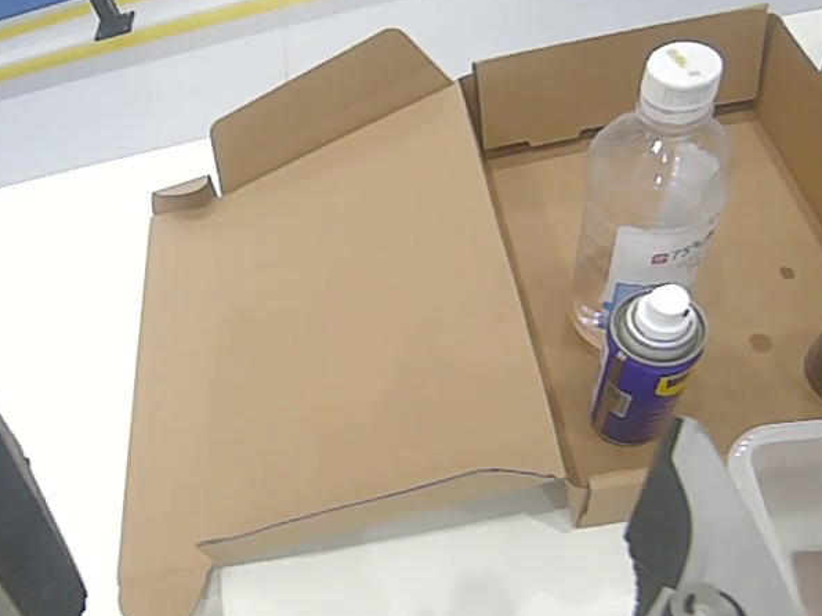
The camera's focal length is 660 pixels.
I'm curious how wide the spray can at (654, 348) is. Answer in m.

I'd estimate 0.039 m.

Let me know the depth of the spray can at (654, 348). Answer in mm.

Somewhere near 301 mm.

